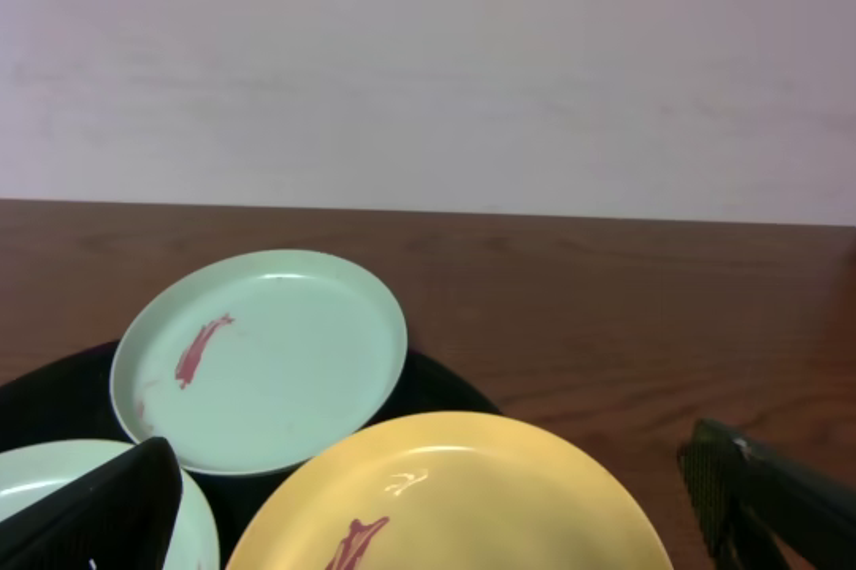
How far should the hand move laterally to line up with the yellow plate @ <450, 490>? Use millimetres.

right: 16 mm

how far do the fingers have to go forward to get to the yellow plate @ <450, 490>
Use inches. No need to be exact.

approx. 5 in

